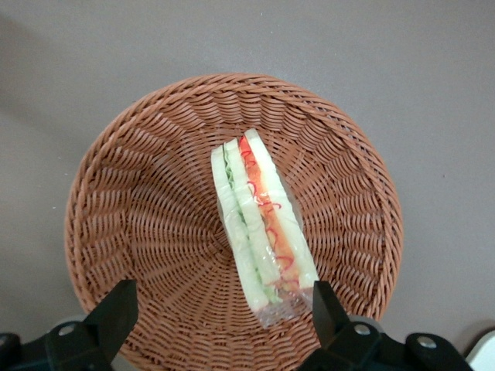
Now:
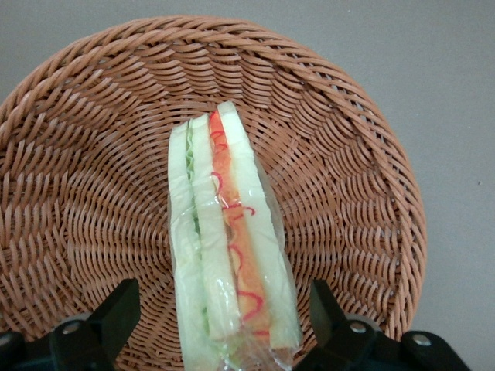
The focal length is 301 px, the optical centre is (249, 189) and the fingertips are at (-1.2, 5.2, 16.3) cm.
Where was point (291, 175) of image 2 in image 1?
[301, 179]
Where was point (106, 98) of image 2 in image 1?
[161, 132]
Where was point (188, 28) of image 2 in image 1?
[224, 83]
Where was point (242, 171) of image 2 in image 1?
[269, 179]
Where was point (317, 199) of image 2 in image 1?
[321, 196]
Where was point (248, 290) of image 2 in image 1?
[283, 255]
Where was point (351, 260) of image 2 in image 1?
[350, 240]
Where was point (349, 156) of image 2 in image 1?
[342, 163]
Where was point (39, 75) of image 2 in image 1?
[121, 120]
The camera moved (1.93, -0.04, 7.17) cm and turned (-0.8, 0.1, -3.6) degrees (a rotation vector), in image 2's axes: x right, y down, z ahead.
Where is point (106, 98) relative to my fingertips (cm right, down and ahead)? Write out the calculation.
Same point in image 1: (161, 132)
Lens distortion: small
Without the rotation = (161, 132) rotated by (0.8, -0.1, 3.6) degrees = (164, 122)
Parallax in x = 164 - 106 = 58 px
Pixels from centre = 164 - 249 = -85 px
Depth = (focal length * move right - pixels from centre * move ahead) / parallax = (301 * 1.93 - (-85) * 7.17) / 58 = (580.93 - (-609.45)) / 58 = 1190.38 / 58 = 20.5 cm
Right of the camera = (x - centre x) * depth / focal length = (106 - 249) * 20.5 / 301 = -9.7 cm
Down from the camera = (y - centre y) * depth / focal length = (98 - 189) * 20.5 / 301 = -6.2 cm
From the fingertips = (right, down, depth) - fingertips = (-9.7, -6.2, 20.5) - (-1.2, 5.2, 16.3) = (-8.5, -11.4, 4.2) cm
Between the fingers? no
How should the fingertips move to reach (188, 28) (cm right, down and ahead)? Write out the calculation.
Same point in image 1: (224, 83)
Lens distortion: small
Without the rotation = (224, 83) rotated by (0.8, -0.1, 3.6) degrees = (230, 77)
Parallax in y = 77 - 28 = 49 px
Pixels from centre = 77 - 189 = -112 px
Depth = (focal length * move down - pixels from centre * move ahead) / parallax = (301 * (-0.04) - (-112) * 7.17) / 49 = (-12.04 - (-803.04)) / 49 = 791 / 49 = 16.1 cm
Right of the camera = (x - centre x) * depth / focal length = (188 - 249) * 16.1 / 301 = -3.3 cm
Down from the camera = (y - centre y) * depth / focal length = (28 - 189) * 16.1 / 301 = -8.6 cm
From the fingertips = (right, down, depth) - fingertips = (-3.3, -8.6, 16.1) - (-1.2, 5.2, 16.3) = (-2.1, -13.8, -0.2) cm
Between the fingers? no
